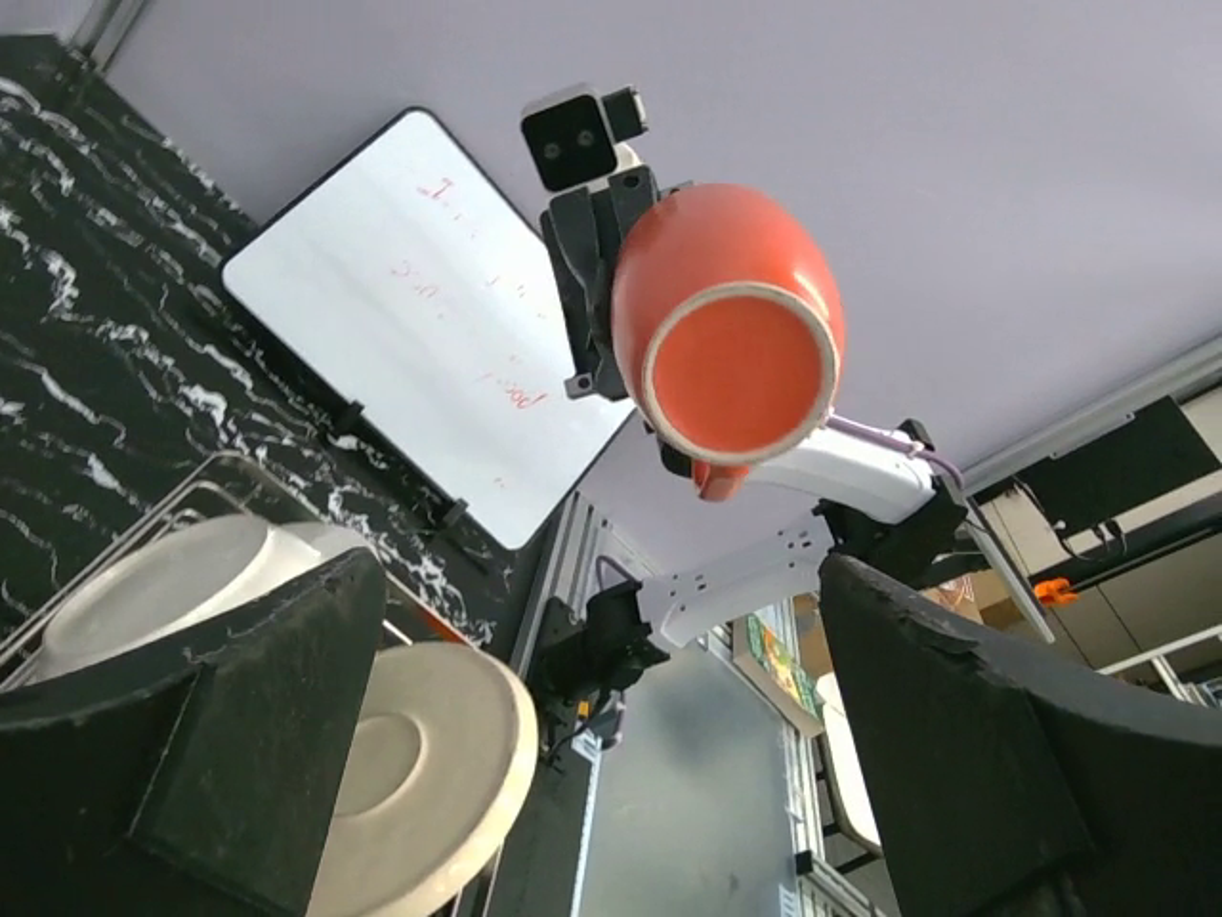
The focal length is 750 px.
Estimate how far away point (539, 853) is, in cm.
65.9
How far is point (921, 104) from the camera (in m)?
0.75
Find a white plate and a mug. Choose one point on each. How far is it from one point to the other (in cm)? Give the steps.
White plate: at (222, 562), depth ≈ 38.3 cm
Mug: at (728, 319), depth ≈ 21.2 cm
Offset in the image plane ≈ 25.3 cm
Depth offset = 38.3 - 21.2 = 17.1 cm
Distance = √(offset in the image plane² + depth offset²) = √(25.3² + 17.1²) = 30.5 cm
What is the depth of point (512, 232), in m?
0.84
